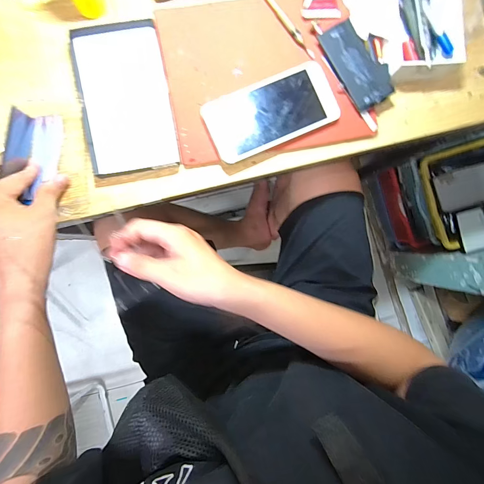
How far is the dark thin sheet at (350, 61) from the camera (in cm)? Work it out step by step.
Opposite edges: (334, 26), (381, 102)
True span parallel to the image plane ≈ 11.1 cm
Span in the image = √((381 - 334)² + (102 - 26)²) = 89 px
Focal length ≈ 290 px
Distance = focal length · true span / span in the image = 290 · 11.1 / 89 = 36.2 cm
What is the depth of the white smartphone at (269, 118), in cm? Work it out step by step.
Opposite edges: (209, 136), (330, 86)
True span parallel to the image plane ≈ 16.0 cm
Span in the image = √((330 - 209)² + (136 - 86)²) = 131 px
Distance = focal length · true span / span in the image = 290 · 16.0 / 131 = 35.4 cm
